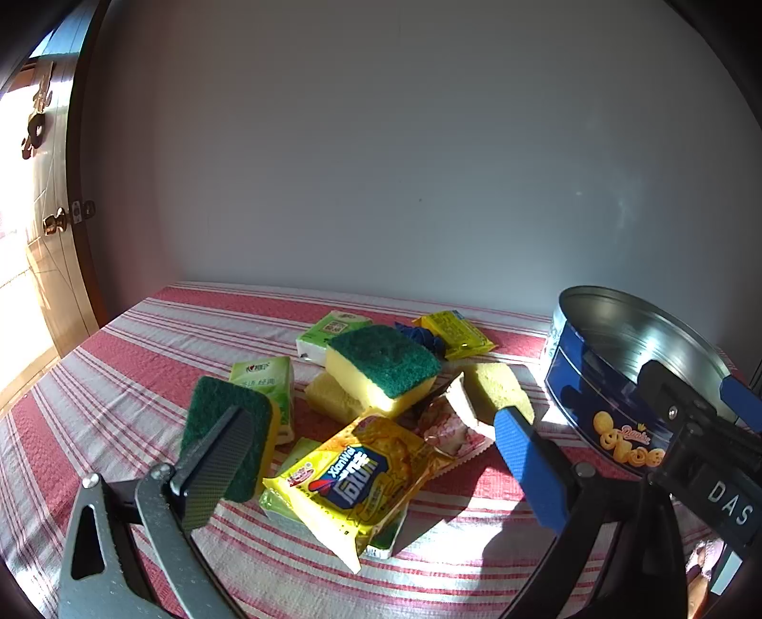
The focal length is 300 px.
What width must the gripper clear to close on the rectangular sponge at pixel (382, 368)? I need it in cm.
Somewhere near 8.2 centimeters.
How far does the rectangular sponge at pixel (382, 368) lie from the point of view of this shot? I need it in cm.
Looks like 20.6 centimeters.
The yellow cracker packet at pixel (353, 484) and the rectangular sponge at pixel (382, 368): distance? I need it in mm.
90 millimeters or so.
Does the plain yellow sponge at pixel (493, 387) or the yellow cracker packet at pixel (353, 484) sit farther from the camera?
The plain yellow sponge is further.
